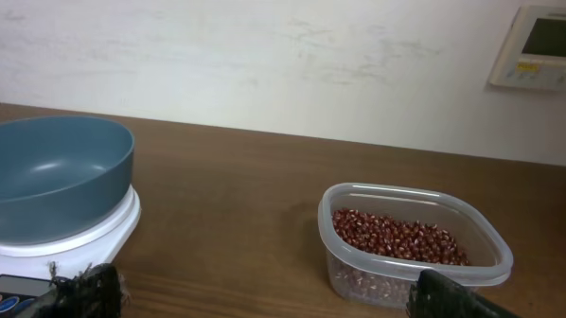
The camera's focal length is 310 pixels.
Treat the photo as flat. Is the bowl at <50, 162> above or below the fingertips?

Above

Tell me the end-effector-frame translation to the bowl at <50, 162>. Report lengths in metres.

Left 0.257 m, down 0.068 m, forward 0.253 m

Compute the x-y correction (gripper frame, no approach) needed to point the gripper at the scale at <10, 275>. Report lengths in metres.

Left 0.222 m, down 0.119 m

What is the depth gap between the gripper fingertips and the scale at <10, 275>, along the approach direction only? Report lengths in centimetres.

About 12.5 cm

